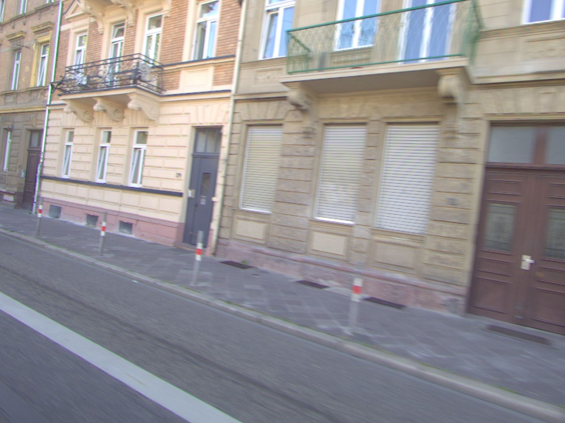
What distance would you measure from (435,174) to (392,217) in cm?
117

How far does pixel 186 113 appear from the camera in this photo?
10975 mm

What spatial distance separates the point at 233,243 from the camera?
9585 millimetres

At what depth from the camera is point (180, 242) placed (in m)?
10.9

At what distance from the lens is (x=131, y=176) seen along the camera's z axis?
1281 centimetres

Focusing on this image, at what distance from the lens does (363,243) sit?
24.7 feet

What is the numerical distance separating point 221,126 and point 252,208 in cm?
242

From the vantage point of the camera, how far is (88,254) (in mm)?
8532

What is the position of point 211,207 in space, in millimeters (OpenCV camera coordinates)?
(-1929, -102, 10429)

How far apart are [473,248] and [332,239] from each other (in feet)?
9.16

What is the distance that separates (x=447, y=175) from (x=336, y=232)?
2.51m

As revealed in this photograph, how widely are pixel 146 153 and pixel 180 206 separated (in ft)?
7.47

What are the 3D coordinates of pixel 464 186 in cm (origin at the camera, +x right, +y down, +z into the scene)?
(326, -43, 645)

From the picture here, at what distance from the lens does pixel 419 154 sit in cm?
722

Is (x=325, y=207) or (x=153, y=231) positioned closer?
(x=325, y=207)

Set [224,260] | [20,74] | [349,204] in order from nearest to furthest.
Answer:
[349,204] → [224,260] → [20,74]

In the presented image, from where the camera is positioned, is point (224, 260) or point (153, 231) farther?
point (153, 231)

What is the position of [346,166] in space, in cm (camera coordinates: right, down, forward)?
(142, -95, 814)

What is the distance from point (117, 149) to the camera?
12914mm

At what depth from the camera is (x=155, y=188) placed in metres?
11.6

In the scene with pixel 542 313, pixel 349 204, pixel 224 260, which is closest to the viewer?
pixel 542 313

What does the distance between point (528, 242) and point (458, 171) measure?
5.44ft

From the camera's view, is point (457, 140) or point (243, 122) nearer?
point (457, 140)
